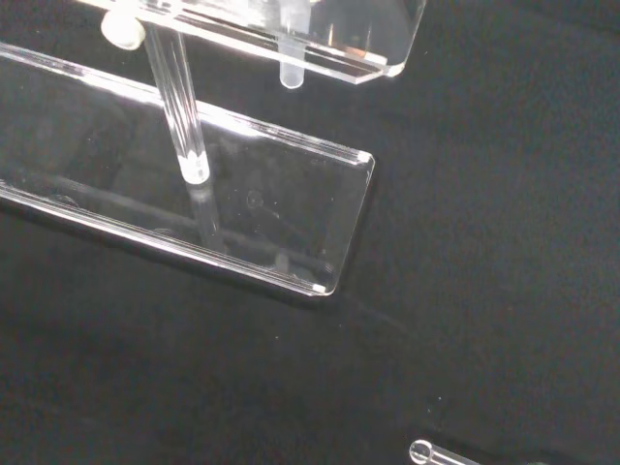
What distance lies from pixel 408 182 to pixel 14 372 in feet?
0.80

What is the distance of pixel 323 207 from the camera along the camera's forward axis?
1.167 feet

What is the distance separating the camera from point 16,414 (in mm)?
299

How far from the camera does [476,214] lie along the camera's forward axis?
363 mm

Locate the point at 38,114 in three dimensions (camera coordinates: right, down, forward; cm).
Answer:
(-16.9, -7.3, 36.8)

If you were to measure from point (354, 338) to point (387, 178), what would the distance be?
0.341ft

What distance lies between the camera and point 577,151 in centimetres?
38.6

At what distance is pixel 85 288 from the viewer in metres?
0.33

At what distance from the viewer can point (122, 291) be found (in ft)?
1.07

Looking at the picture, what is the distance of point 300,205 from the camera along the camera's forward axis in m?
0.35

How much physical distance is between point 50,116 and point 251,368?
0.20 metres

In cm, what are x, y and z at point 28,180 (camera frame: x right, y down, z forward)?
(-16.6, -3.1, 35.0)

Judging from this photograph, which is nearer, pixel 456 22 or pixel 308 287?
pixel 308 287

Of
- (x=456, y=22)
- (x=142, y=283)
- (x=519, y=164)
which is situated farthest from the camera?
(x=456, y=22)

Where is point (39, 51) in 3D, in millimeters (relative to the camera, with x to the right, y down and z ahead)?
(-177, -118, 387)

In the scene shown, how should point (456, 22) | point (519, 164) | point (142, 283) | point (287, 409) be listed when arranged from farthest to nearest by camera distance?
point (456, 22) > point (519, 164) > point (142, 283) > point (287, 409)

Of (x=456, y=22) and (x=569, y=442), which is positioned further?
(x=456, y=22)

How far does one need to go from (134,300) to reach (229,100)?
0.14 m

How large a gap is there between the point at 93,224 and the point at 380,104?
19.4 centimetres

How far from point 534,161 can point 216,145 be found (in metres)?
0.20

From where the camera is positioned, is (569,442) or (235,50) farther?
(235,50)

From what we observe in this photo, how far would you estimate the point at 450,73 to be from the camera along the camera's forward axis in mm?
404

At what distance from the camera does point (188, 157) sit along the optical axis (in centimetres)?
32.9
